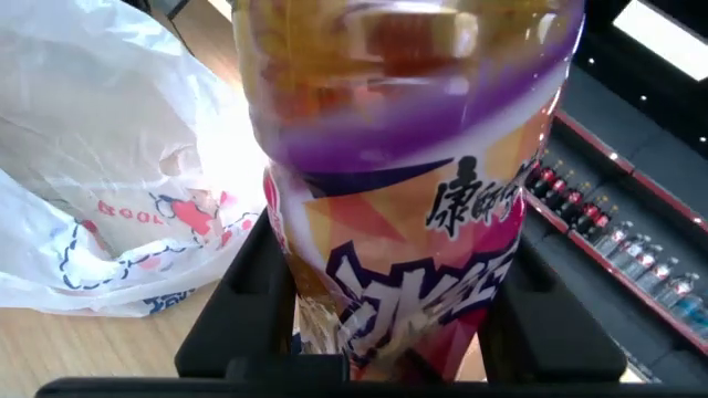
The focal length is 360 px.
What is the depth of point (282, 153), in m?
0.065
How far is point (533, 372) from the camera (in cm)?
6.4
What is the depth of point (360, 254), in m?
0.070
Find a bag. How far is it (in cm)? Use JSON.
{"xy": [134, 200], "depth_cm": 32.9}
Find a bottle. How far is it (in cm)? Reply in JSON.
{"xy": [655, 276], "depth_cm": 164.2}
